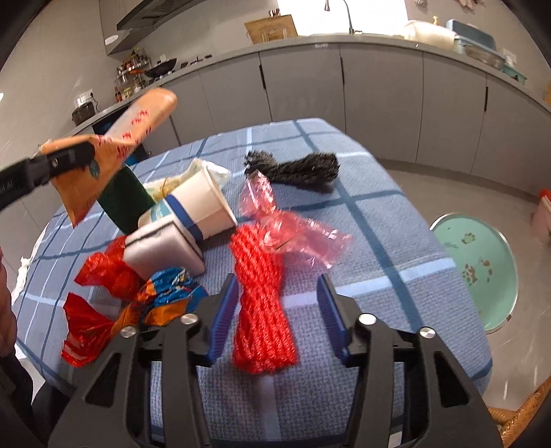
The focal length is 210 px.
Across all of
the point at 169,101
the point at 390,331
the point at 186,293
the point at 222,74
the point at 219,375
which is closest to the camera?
the point at 390,331

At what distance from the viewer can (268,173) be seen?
0.258m

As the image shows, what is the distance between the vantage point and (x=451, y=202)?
838 millimetres

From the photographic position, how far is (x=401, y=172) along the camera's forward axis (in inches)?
42.10

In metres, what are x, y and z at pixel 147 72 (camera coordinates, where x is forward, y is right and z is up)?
(1.198, -1.091, 1.305)

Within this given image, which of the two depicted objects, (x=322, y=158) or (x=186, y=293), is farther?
(x=322, y=158)

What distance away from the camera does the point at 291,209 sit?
0.224 m

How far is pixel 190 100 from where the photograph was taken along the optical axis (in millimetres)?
1180

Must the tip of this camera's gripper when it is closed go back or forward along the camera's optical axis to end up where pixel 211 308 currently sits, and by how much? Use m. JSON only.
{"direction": "back", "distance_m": 0.043}

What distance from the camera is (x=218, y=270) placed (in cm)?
17.9

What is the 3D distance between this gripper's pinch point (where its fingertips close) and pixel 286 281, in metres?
0.032

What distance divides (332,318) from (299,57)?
3.821 ft

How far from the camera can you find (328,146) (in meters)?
0.320

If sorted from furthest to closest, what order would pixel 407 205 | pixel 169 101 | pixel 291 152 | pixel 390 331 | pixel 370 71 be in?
pixel 370 71
pixel 291 152
pixel 407 205
pixel 169 101
pixel 390 331

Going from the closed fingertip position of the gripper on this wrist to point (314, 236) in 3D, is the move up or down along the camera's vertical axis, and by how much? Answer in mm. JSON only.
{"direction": "up", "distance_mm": 29}

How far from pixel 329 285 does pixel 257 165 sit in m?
0.196

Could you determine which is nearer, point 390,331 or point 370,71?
point 390,331

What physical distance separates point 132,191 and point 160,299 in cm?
10.6

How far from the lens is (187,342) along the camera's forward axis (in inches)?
2.51

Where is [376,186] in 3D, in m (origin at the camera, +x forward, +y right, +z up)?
(0.227, 0.118, 0.047)

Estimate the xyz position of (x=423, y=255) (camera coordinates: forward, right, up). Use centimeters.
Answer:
(14.6, 12.4, -2.4)

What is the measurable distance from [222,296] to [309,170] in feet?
0.573

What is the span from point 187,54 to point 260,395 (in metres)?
2.273

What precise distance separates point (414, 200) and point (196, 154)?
0.997 meters

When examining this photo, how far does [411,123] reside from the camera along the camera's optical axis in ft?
2.803

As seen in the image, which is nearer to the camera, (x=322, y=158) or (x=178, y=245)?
(x=178, y=245)

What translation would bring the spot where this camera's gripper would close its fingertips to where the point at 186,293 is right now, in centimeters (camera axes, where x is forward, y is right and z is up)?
(1.3, -6.7, -1.3)
